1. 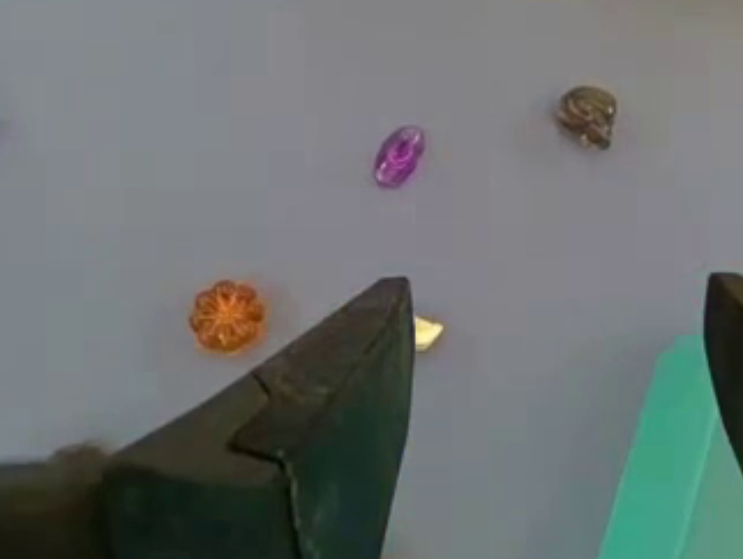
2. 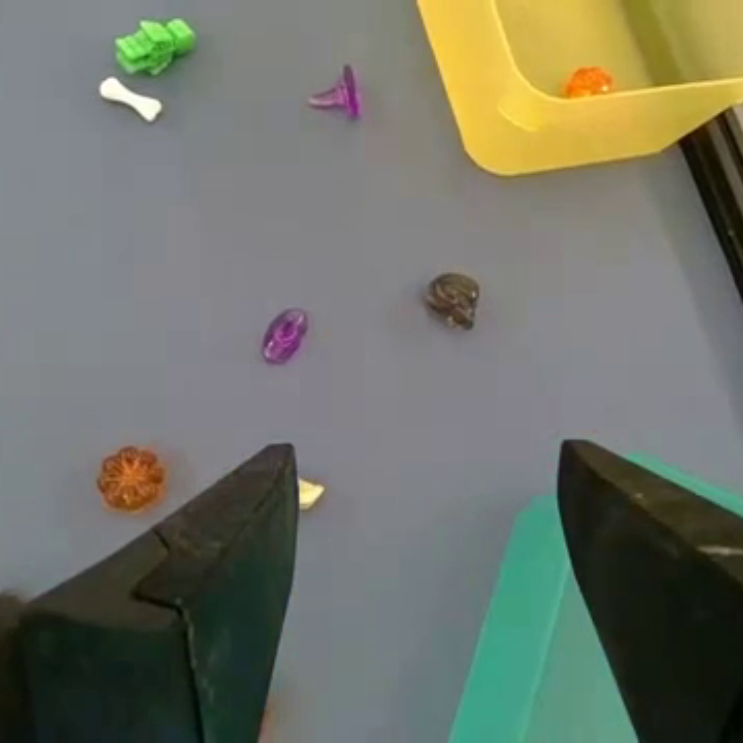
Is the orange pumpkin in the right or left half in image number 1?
left
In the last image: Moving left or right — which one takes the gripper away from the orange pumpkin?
right
